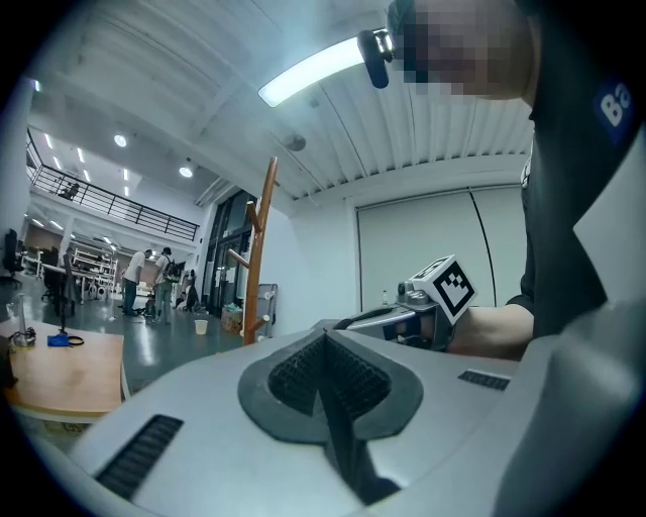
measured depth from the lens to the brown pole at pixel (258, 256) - 0.43 m
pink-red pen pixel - pink-red pen not found
